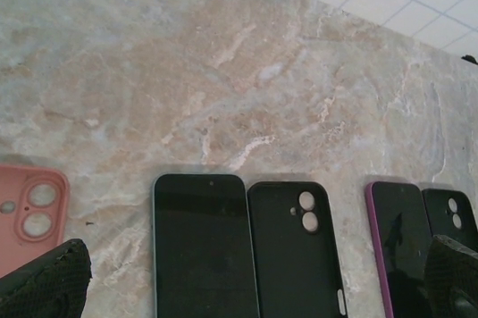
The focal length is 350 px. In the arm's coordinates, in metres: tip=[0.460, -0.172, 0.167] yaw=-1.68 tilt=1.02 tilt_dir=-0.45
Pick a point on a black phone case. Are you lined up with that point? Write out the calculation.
Black phone case: pixel (298, 273)
Spot straight below the gripper: (138, 284)
Error right in the picture ≈ 0.120 m
Error up in the picture ≈ 0.010 m
Picture right, in the arm's axes = (cos(yaw), sin(yaw)) = (cos(-1.68), sin(-1.68)) = (-0.109, -0.994)
Picture up, in the arm's axes = (-sin(yaw), cos(yaw)) = (0.994, -0.109)
Move = error right × picture right + error up × picture up = 0.120 × (-0.109, -0.994) + 0.010 × (0.994, -0.109) = (-0.003, -0.120) m
New position = tip + move = (0.460, -0.172) + (-0.003, -0.120) = (0.457, -0.292) m
Distance to move = √((-0.003)² + (-0.120)²) = 0.120 m
Lined up (within 0.02 m)? 0.120 ≥ 0.02, so no
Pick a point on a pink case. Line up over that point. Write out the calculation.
Pink case: pixel (0, 246)
Spot straight below the gripper: (138, 284)
Error right in the picture ≈ -0.079 m
Error up in the picture ≈ 0.017 m
Picture right, in the arm's axes = (cos(yaw), sin(yaw)) = (cos(-1.68), sin(-1.68)) = (-0.109, -0.994)
Picture up, in the arm's axes = (-sin(yaw), cos(yaw)) = (0.994, -0.109)
Move = error right × picture right + error up × picture up = -0.079 × (-0.109, -0.994) + 0.017 × (0.994, -0.109) = (0.026, 0.077) m
New position = tip + move = (0.460, -0.172) + (0.026, 0.077) = (0.486, -0.095) m
Distance to move = √(0.026² + 0.077²) = 0.081 m
Lined up to begin with (within 0.02 m)? 0.081 ≥ 0.02, so no
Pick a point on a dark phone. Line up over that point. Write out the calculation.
Dark phone: pixel (205, 280)
Spot straight below the gripper: (138, 284)
Error right in the picture ≈ 0.041 m
Error up in the picture ≈ 0.003 m
Picture right, in the arm's axes = (cos(yaw), sin(yaw)) = (cos(-1.68), sin(-1.68)) = (-0.109, -0.994)
Picture up, in the arm's axes = (-sin(yaw), cos(yaw)) = (0.994, -0.109)
Move = error right × picture right + error up × picture up = 0.041 × (-0.109, -0.994) + 0.003 × (0.994, -0.109) = (-0.001, -0.041) m
New position = tip + move = (0.460, -0.172) + (-0.001, -0.041) = (0.459, -0.213) m
Distance to move = √((-0.001)² + (-0.041)²) = 0.041 m
Lined up to begin with (within 0.02 m)? 0.041 ≥ 0.02, so no
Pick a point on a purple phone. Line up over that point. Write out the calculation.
Purple phone: pixel (401, 233)
Spot straight below the gripper: (138, 284)
Error right in the picture ≈ 0.235 m
Error up in the picture ≈ 0.049 m
Picture right, in the arm's axes = (cos(yaw), sin(yaw)) = (cos(-1.68), sin(-1.68)) = (-0.109, -0.994)
Picture up, in the arm's axes = (-sin(yaw), cos(yaw)) = (0.994, -0.109)
Move = error right × picture right + error up × picture up = 0.235 × (-0.109, -0.994) + 0.049 × (0.994, -0.109) = (0.023, -0.239) m
New position = tip + move = (0.460, -0.172) + (0.023, -0.239) = (0.483, -0.411) m
Distance to move = √(0.023² + (-0.239)²) = 0.240 m
Lined up to begin with (within 0.02 m)? 0.240 ≥ 0.02, so no
